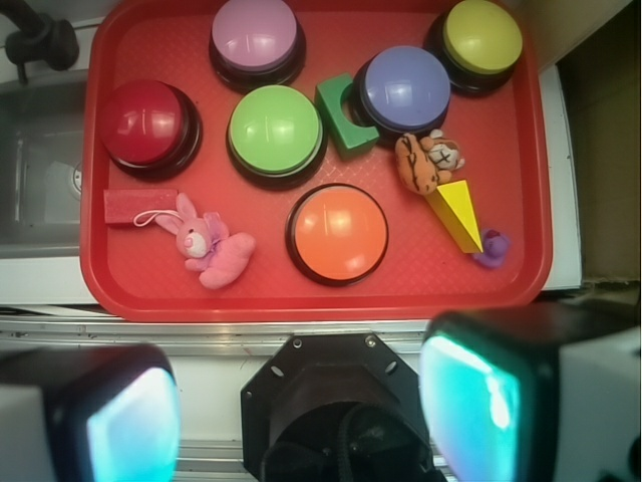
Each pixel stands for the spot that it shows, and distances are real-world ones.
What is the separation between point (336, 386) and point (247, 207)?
15.9 cm

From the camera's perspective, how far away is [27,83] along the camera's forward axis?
11.71 inches

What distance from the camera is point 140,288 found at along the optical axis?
11.09 inches

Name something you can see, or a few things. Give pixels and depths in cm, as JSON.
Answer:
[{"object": "small pink plush bunny", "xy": [208, 244], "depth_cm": 25.4}, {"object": "red tray", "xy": [121, 292], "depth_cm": 27.7}, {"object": "pink button", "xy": [255, 39], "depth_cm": 26.2}]

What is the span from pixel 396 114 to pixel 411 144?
0.084 ft

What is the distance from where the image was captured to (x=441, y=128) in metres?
0.288

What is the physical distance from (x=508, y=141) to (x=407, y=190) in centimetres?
10.5

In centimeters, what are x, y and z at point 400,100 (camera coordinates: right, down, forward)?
(7.5, -11.3, 25.4)

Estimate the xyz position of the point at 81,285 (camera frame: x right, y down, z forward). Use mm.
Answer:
(-197, 35, 282)

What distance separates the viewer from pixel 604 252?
0.272 m

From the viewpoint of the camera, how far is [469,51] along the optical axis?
0.262 meters

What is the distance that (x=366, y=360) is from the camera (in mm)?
259

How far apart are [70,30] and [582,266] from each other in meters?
0.523

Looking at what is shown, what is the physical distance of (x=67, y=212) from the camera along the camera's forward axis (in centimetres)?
29.1

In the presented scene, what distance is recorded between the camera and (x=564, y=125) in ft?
0.955
